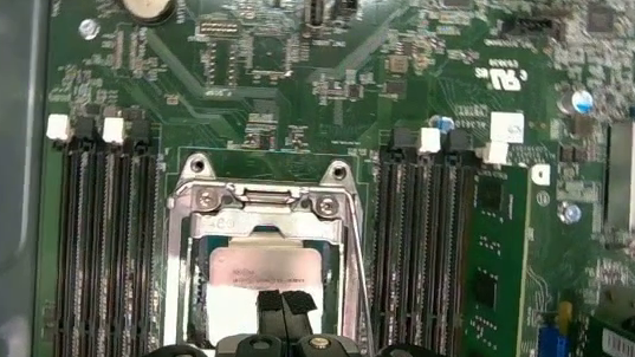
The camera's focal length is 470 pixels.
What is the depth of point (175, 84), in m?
0.187
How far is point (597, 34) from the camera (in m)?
0.186
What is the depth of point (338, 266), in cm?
18.2
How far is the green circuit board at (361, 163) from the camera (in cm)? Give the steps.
Real size ≈ 22.4 cm
Opposite edges: (44, 163), (606, 163)
Size in the image = 606 - 44 = 562 px
Depth = focal length · real size / size in the image = 470 · 22.4 / 562 = 18.7 cm
